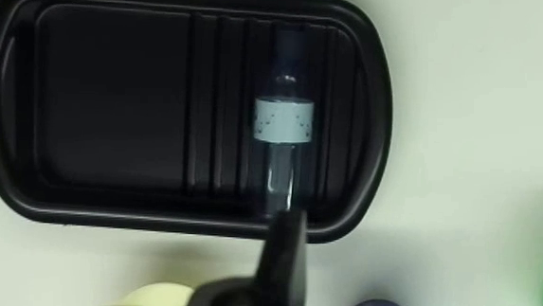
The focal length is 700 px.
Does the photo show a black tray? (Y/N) Y.
